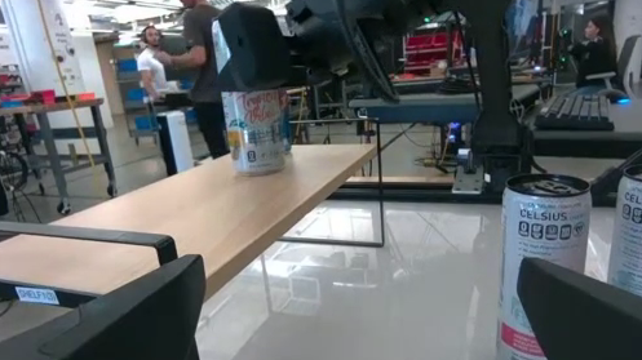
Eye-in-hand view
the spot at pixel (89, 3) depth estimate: 4.17 m
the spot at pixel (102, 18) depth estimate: 4.26 m
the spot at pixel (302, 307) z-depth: 0.47 m
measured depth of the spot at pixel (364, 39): 0.33 m
